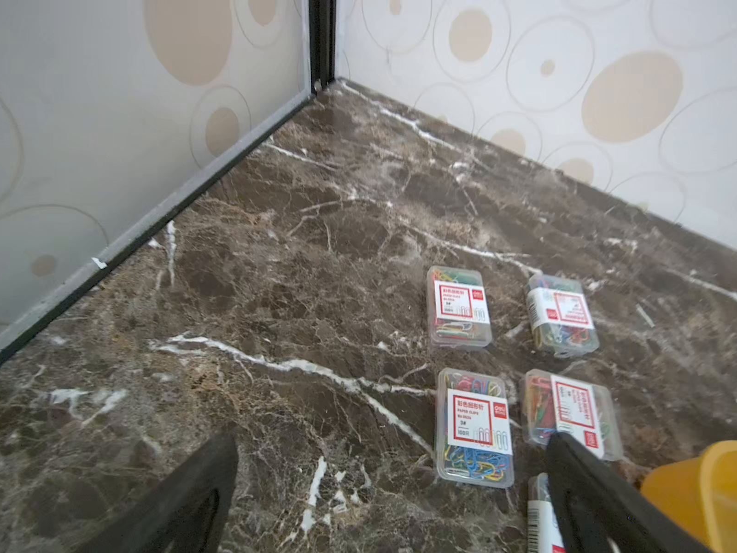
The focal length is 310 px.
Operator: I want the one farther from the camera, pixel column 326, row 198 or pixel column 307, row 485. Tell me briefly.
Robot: Pixel column 326, row 198.
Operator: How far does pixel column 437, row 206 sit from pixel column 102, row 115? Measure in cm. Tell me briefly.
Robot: Looks like 32.6 centimetres.
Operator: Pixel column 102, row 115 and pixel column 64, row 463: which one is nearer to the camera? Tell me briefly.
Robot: Pixel column 64, row 463, by the look of it.
